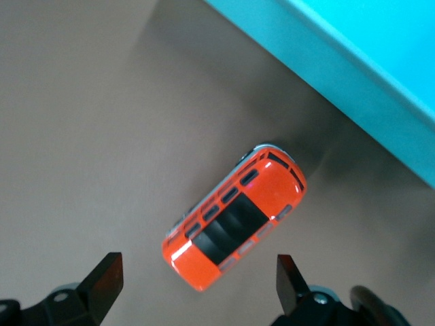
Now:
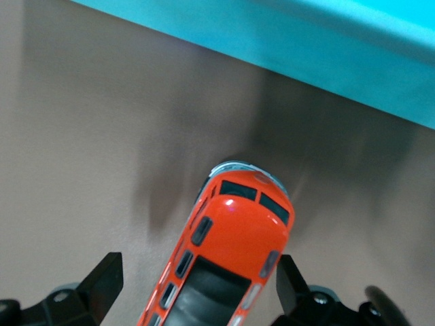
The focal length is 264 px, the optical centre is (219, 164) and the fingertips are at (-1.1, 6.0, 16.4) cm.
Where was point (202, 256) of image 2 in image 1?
[243, 193]
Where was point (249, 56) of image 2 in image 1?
[310, 78]
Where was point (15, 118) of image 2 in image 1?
[124, 66]
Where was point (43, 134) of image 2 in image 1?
[141, 84]
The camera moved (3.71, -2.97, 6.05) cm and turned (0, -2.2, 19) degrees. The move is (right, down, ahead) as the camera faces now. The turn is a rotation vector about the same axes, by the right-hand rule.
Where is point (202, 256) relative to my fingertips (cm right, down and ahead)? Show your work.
Match in image 1: (243, 193)
Lens distortion: small
With the camera's turn undone = (243, 193) rotated by (0, 2.2, -19) degrees = (261, 182)
Shift in y = 182 − 256 = -74 px
Pixels from centre = 182 − 164 = 18 px
Depth = (focal length × move down − pixels from centre × move ahead) / shift = (264 × (-2.97) − 18 × 6.05) / (-74) = (-784.08 − 108.9) / (-74) = -892.98 / (-74) = 12.1 cm
Right of the camera = (x − centre x) × depth / focal length = (202 − 219) × 12.1 / 264 = -0.8 cm
Down from the camera = (y − centre y) × depth / focal length = (256 − 164) × 12.1 / 264 = 4.2 cm
From the fingertips = (right, down, depth) − fingertips = (-0.8, 4.2, 12.1) − (-1.1, 6.0, 16.4) = (0.3, -1.8, -4.3) cm
Between the fingers? no
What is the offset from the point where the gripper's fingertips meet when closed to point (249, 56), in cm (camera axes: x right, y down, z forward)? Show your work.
Match in image 1: (310, 78)
Lens distortion: small
With the camera's turn undone = (310, 78) rotated by (0, 2.2, -19) degrees = (288, 50)
Shift in x = 288 − 249 = 39 px
Pixels from centre = 288 − 219 = 69 px
Depth = (focal length × move right − pixels from centre × move ahead) / shift = (264 × 3.71 − 69 × 6.05) / 39 = (979.44 − 417.45) / 39 = 561.99 / 39 = 14.4 cm
Right of the camera = (x − centre x) × depth / focal length = (249 − 219) × 14.4 / 264 = 1.6 cm
Down from the camera = (y − centre y) × depth / focal length = (56 − 164) × 14.4 / 264 = -5.9 cm
From the fingertips = (right, down, depth) − fingertips = (1.6, -5.9, 14.4) − (-1.1, 6.0, 16.4) = (2.7, -11.9, -2.0) cm
Between the fingers? no
